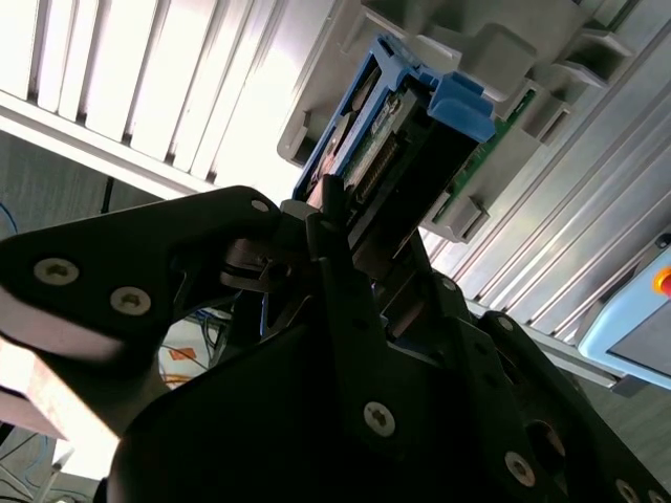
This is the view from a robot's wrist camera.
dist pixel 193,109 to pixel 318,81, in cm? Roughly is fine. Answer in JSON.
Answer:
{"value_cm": 11}
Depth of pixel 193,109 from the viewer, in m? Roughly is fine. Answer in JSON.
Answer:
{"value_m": 0.36}
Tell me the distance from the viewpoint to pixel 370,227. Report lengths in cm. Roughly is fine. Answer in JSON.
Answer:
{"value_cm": 13}
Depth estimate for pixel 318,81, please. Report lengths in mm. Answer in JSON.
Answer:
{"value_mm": 342}
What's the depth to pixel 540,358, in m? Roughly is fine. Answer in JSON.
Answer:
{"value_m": 0.11}
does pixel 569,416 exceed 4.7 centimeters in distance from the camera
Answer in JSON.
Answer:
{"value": true}
